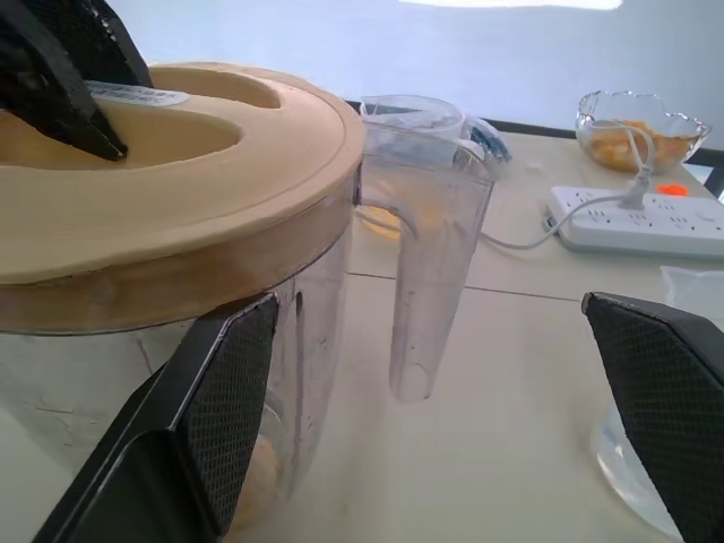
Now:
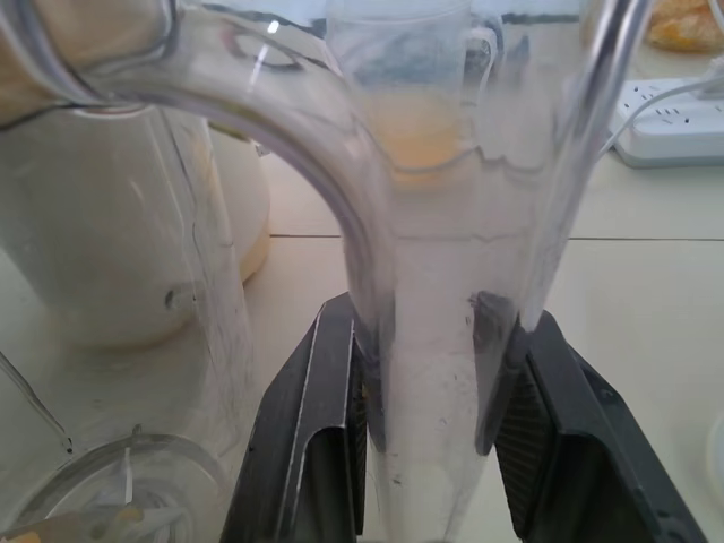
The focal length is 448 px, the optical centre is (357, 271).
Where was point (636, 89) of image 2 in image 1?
[577, 194]
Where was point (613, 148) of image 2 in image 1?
[557, 234]
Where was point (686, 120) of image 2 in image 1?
[607, 220]
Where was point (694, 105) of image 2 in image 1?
[615, 211]
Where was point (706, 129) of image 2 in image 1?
[621, 229]
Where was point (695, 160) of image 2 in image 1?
[612, 250]
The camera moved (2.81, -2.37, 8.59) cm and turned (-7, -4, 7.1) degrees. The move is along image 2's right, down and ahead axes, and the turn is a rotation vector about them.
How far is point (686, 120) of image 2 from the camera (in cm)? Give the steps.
In image 1: (607, 220)
Lens distortion: small
Without the rotation = (607, 220) rotated by (7, 4, -7.1) degrees = (645, 125)
Shift in x = 645 − 686 = -41 px
Pixels from centre = 645 − 357 = 288 px
Depth = (focal length × move right − pixels from centre × move ahead) / shift = (448 × 2.81 − 288 × 8.59) / (-41) = (1258.88 − 2473.92) / (-41) = -1215.04 / (-41) = 29.6 cm
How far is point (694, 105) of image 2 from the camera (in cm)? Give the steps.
In image 1: (615, 211)
Lens distortion: small
Without the rotation = (615, 211) rotated by (7, 4, -7.1) degrees = (653, 114)
Shift in x = 653 − 694 = -41 px
Pixels from centre = 653 − 357 = 296 px
Depth = (focal length × move right − pixels from centre × move ahead) / shift = (448 × 2.81 − 296 × 8.59) / (-41) = (1258.88 − 2542.64) / (-41) = -1283.76 / (-41) = 31.3 cm
